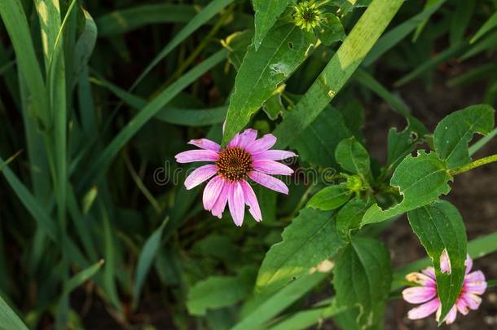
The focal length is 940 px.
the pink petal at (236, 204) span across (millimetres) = 11
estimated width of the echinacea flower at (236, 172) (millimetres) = 80
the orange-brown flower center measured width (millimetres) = 25
